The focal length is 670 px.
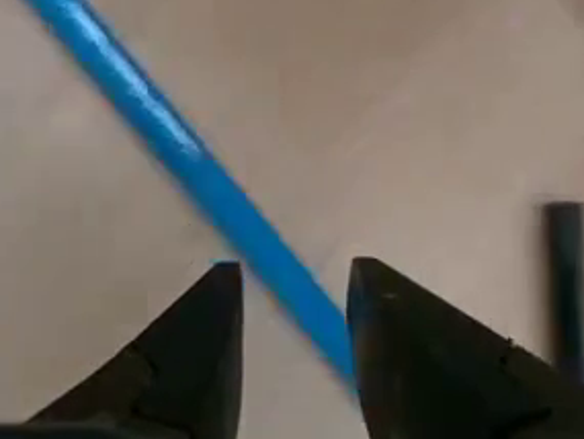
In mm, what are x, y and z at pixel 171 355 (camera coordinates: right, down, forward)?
(-13, 14, 71)

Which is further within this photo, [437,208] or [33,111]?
[437,208]

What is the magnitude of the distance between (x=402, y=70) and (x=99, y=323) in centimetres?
8.2

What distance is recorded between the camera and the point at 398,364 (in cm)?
7.6

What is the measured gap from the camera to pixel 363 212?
13.7 centimetres

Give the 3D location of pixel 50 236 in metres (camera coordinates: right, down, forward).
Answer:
(-0.041, 0.003, 0.108)

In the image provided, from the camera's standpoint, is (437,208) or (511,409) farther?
(437,208)

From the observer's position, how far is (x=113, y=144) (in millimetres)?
114

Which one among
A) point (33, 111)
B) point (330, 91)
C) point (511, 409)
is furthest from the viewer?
point (330, 91)

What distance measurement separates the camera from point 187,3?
12.3 cm

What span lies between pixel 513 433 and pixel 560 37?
133 mm

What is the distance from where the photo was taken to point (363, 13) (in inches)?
5.54

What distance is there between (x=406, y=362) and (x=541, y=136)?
4.05 inches

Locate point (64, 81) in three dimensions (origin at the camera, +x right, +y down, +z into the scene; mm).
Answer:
(-40, -24, 111)

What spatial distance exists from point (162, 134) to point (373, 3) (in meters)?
0.057

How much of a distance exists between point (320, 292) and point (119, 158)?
4.6 centimetres

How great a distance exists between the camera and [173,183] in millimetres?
119

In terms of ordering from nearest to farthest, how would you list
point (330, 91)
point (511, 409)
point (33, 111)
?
point (511, 409)
point (33, 111)
point (330, 91)

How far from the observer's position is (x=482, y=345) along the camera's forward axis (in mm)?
78

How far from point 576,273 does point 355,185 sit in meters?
0.060

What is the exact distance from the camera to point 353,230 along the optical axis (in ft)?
0.444

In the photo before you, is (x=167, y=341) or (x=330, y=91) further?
(x=330, y=91)

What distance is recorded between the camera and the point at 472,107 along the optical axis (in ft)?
0.498
